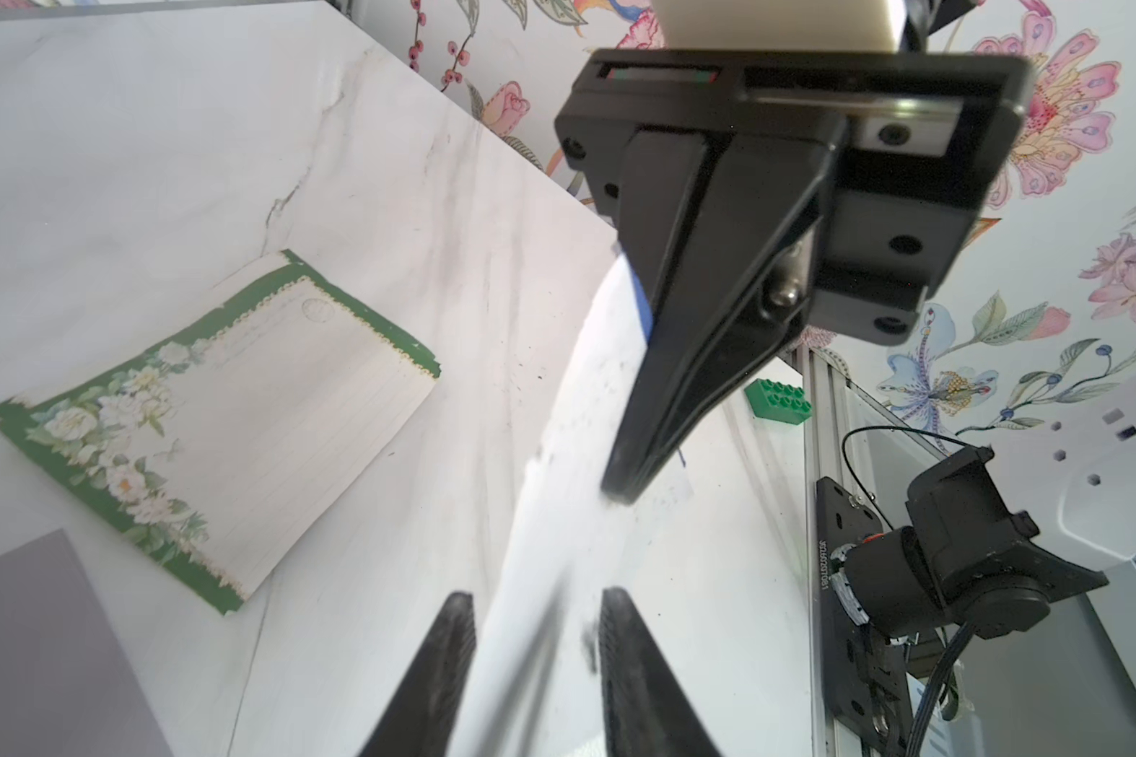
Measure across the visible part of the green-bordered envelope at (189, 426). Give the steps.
Physical span ≈ 16.9 cm
Edges: (105, 520), (323, 278)
Span in pixels = √((323 − 105)² + (520 − 278)²) = 326 px
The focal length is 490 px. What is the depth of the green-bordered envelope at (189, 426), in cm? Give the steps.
Depth = focal length × physical span ÷ span in pixels = 490 × 16.9 ÷ 326 = 25.4 cm
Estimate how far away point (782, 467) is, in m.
0.455
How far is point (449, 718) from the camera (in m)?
0.071
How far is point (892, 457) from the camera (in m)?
0.557
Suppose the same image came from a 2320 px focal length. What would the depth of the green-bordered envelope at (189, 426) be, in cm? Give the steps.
Depth = focal length × physical span ÷ span in pixels = 2320 × 16.9 ÷ 326 = 120.3 cm
